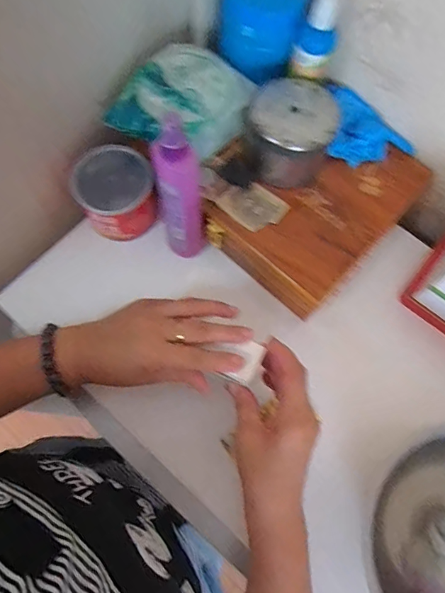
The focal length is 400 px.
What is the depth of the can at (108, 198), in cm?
45.3
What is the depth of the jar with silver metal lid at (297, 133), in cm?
41.8
